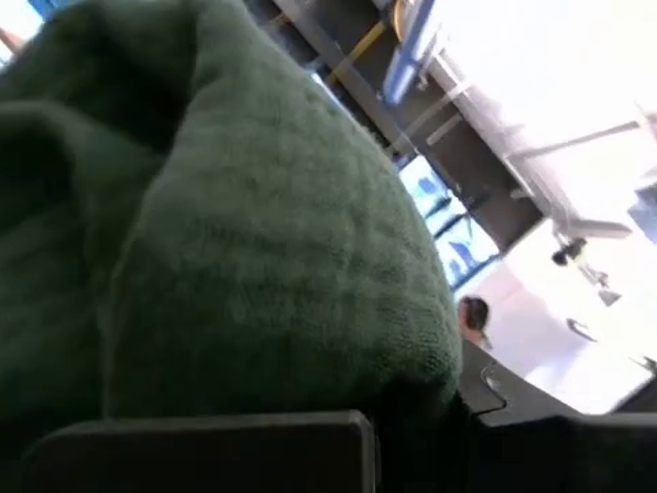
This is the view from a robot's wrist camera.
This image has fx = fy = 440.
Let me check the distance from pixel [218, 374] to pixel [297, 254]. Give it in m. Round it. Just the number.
0.02

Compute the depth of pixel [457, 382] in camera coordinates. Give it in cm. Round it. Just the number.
7

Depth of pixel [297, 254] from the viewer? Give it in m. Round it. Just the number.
0.07

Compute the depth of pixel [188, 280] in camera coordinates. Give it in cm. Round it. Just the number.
6

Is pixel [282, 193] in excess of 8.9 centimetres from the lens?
No

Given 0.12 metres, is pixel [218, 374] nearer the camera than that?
Yes

